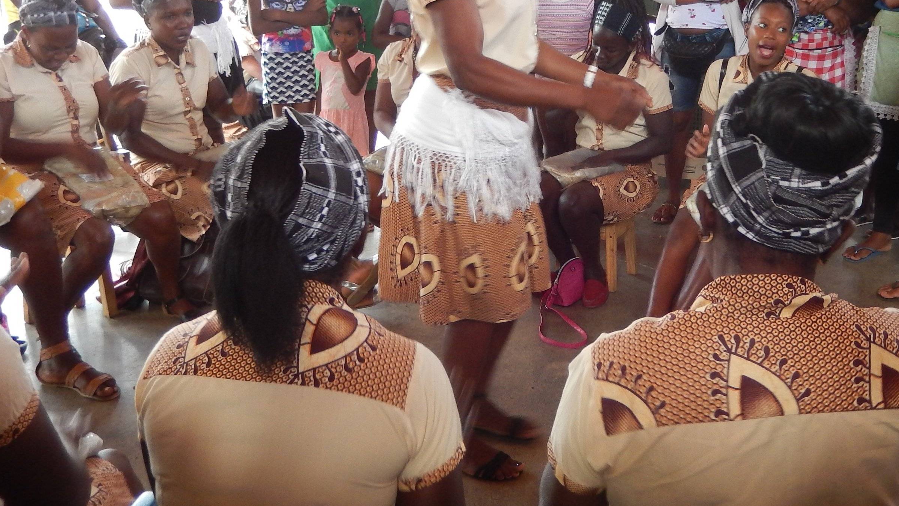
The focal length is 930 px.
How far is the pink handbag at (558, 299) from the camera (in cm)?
369.1
